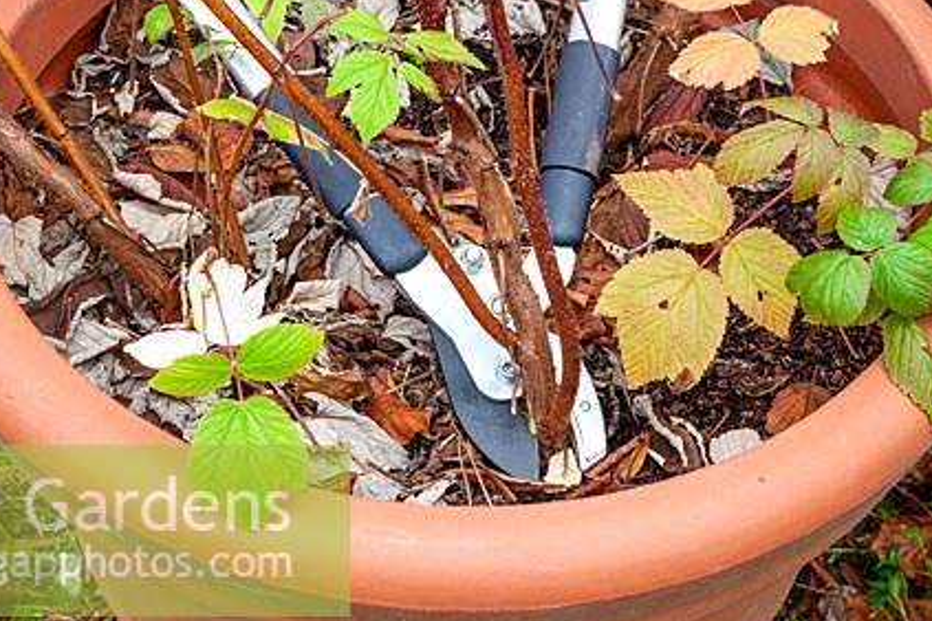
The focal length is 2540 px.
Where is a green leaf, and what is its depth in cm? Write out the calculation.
Pixel: (267, 122)
Edges: (206, 102), (327, 146)
Size in the image = sqrt((327 - 206)^2 + (146 - 102)^2) = 129 px
Actual size ≈ 6.6 cm
Distance from the camera = focal length * actual size / size in the image = 2540 * 6.6 / 129 = 130.0 cm
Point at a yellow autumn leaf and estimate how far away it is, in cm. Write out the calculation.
Pixel: (666, 316)
Edges: (657, 249), (673, 377)
Size in the image = sqrt((673 - 657)^2 + (377 - 249)^2) = 129 px
Actual size ≈ 6.4 cm
Distance from the camera = focal length * actual size / size in the image = 2540 * 6.4 / 129 = 126.0 cm
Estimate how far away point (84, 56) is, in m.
1.521
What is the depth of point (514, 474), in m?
1.357
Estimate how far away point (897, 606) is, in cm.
179.0
